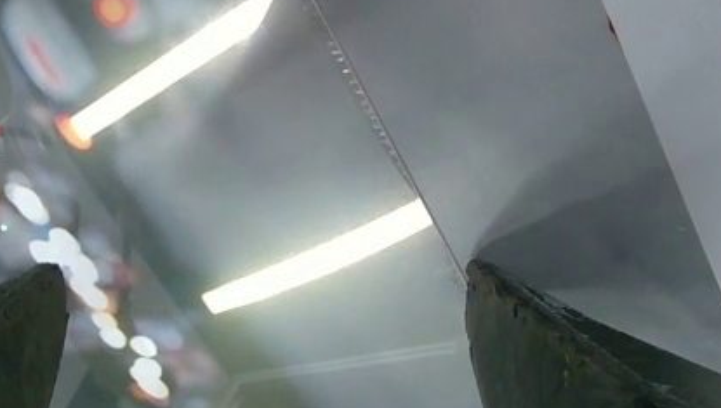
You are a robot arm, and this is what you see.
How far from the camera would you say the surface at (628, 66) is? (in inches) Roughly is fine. 5 in.
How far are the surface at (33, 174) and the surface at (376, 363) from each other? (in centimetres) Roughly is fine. 9 cm.
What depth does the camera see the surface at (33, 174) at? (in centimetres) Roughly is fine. 18 cm.
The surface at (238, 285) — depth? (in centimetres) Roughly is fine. 18 cm.
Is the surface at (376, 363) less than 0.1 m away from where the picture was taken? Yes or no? No.
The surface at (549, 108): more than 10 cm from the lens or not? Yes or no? Yes.
